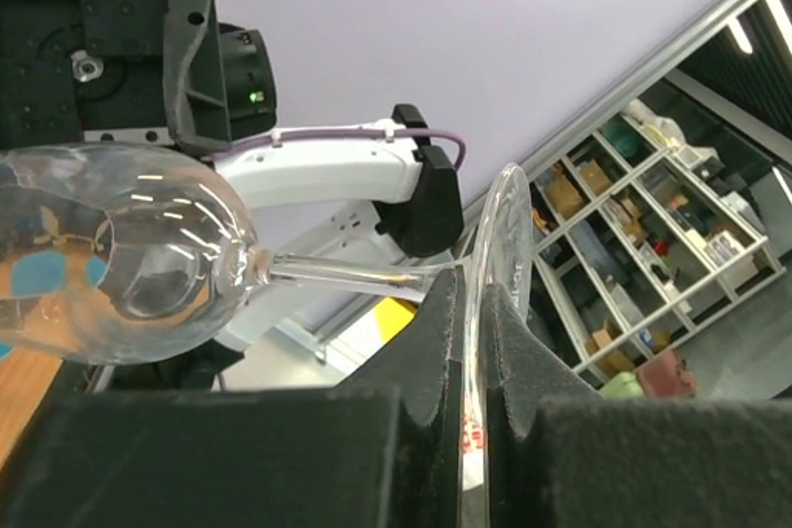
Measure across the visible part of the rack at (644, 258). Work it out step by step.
Real size ≈ 164.3 cm
Opposite edges: (548, 296), (711, 190)
Size in pixels = √((711 − 548)² + (296 − 190)²) = 194 px
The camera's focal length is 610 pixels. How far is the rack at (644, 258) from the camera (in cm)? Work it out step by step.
Depth = focal length × real size ÷ size in pixels = 610 × 164.3 ÷ 194 = 516.6 cm
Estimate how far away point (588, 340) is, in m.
4.874
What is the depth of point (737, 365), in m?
4.203
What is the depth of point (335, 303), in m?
1.044
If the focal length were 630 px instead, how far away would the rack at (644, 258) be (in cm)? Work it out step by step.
Depth = focal length × real size ÷ size in pixels = 630 × 164.3 ÷ 194 = 533.6 cm
